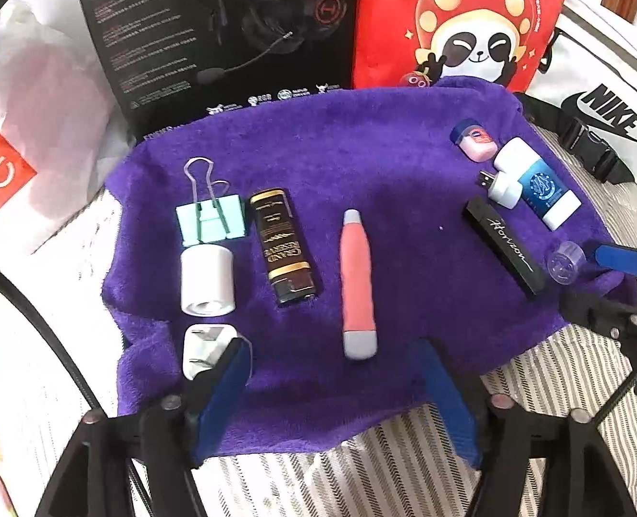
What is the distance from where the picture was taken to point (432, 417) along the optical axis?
5.29 inches

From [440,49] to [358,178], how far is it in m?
0.152

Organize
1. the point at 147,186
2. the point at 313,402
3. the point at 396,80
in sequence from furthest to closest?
the point at 396,80 > the point at 147,186 > the point at 313,402

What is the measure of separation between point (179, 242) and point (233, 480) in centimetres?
14.9

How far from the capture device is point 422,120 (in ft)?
0.734

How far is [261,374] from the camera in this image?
0.145 meters

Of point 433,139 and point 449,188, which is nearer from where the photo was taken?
point 449,188

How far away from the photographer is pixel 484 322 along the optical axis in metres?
0.153

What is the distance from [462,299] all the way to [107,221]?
0.274 m

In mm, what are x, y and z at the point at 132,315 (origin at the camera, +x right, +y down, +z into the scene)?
(-95, 28, 127)

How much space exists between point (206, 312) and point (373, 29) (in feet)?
0.790

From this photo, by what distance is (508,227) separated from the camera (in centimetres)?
17.3

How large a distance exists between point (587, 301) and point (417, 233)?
114mm

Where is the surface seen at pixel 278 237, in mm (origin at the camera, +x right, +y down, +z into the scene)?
(-24, -12, 170)

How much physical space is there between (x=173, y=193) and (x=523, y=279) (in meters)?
0.246

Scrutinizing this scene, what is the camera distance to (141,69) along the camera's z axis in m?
0.165

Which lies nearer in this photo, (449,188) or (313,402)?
(313,402)

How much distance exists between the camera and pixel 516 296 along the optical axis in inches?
6.26

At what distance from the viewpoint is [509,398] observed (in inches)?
2.57

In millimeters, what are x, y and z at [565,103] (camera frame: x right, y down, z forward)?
(302, -198, 230)

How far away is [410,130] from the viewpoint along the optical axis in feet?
0.739

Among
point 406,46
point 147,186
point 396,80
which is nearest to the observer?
point 147,186

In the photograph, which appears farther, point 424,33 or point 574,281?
point 424,33
